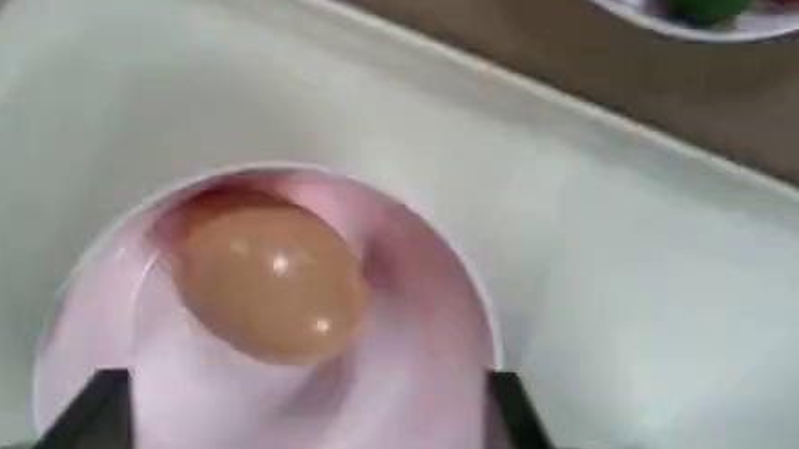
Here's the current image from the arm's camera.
Tell me whether the brown egg at (267, 274) is left or right of the end effector. Answer: Left
